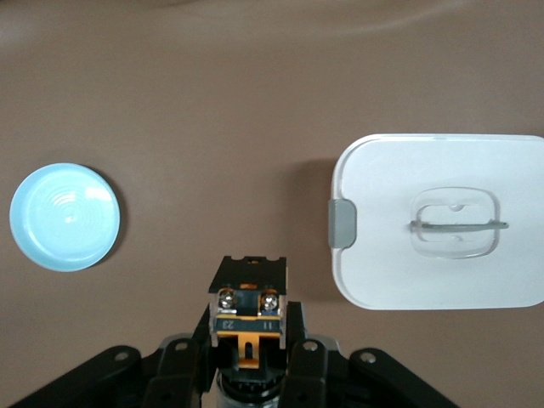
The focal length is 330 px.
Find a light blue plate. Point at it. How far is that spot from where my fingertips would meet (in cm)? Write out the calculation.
Where the fingertips would meet: pixel (254, 332), depth ≈ 16.4 cm
Light blue plate: pixel (65, 217), depth ≈ 57.5 cm
Ahead = object depth - fingertip depth = 57.5 - 16.4 = 41.1 cm
Right of the fingertips ≈ -35.8 cm
Down from the fingertips ≈ -4.6 cm
Straight-line distance = √(ahead² + right² + down²) = √(41.1² + (-35.8)² + (-4.6)²) = 54.7 cm
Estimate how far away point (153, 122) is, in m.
0.57
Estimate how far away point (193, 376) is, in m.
0.09
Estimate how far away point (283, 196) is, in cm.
58.7
